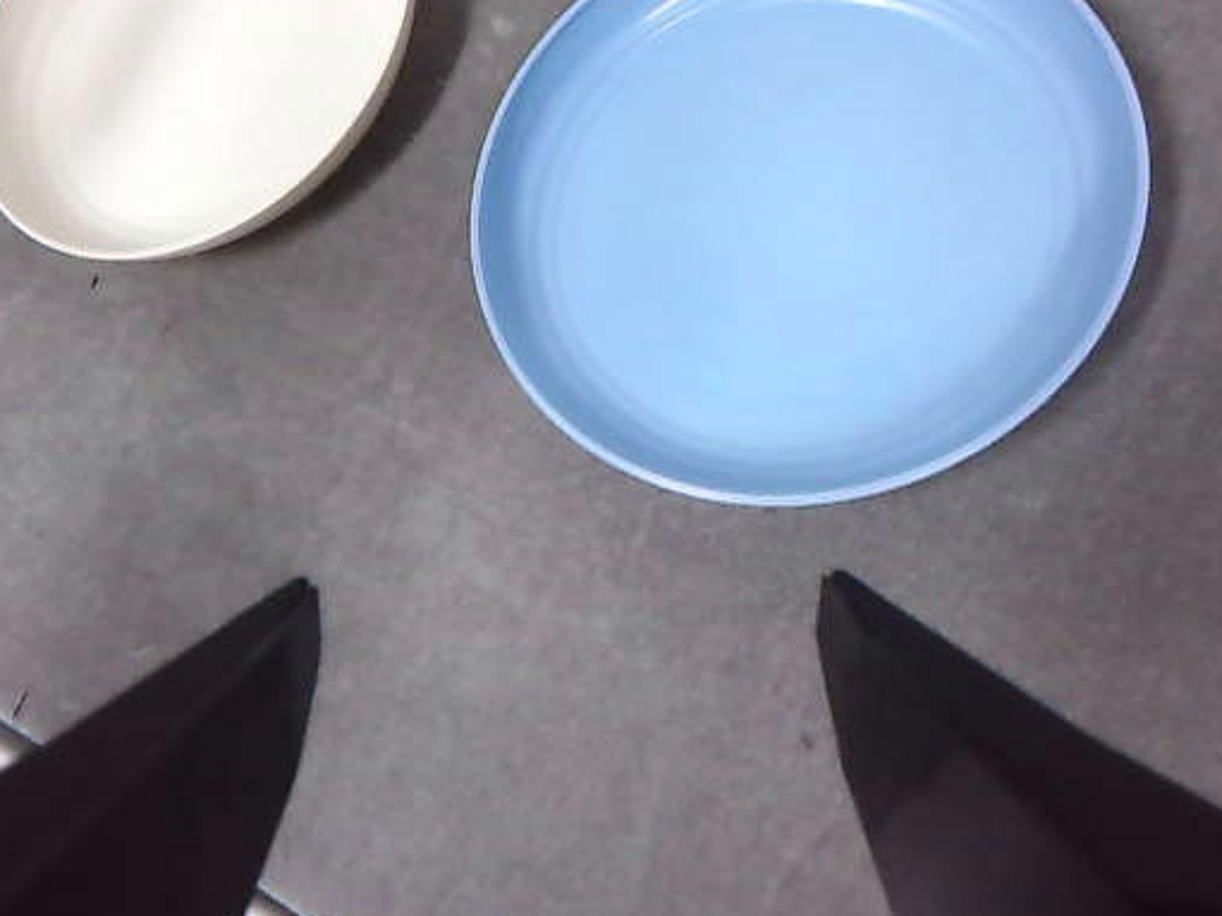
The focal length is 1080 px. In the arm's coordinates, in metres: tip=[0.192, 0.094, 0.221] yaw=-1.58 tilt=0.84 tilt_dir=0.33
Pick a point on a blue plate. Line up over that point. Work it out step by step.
Blue plate: pixel (811, 194)
Where the gripper would land: (816, 741)
Offset right in the image ≈ 0.013 m
Offset up in the image ≈ 0.163 m
Image right, in the arm's axes = (cos(yaw), sin(yaw)) = (cos(-1.58), sin(-1.58)) = (-0.009, -1.000)
Image up, in the arm's axes = (-sin(yaw), cos(yaw)) = (1.000, -0.009)
Move = offset right × image right + offset up × image up = 0.013 × (-0.009, -1.000) + 0.163 × (1.000, -0.009) = (0.163, -0.014) m
Target = tip + move = (0.192, 0.094) + (0.163, -0.014) = (0.355, 0.080) m
Distance to move = √(0.163² + (-0.014)²) = 0.164 m
Lined up before moving (within 0.02 m)? 0.164 ≥ 0.02, so no
